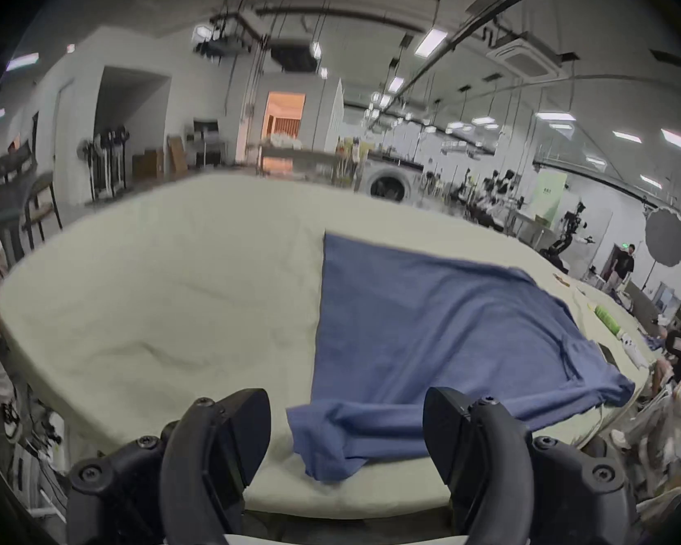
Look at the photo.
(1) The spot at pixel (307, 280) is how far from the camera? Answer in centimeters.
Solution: 34.2
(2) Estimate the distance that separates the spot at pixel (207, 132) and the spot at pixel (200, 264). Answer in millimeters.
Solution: 6183
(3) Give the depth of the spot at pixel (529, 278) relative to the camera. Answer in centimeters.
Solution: 52.1
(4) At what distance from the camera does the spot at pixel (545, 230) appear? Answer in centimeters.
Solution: 380.6
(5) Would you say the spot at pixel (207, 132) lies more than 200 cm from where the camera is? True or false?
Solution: True
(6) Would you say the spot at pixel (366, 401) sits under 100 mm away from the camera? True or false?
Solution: False
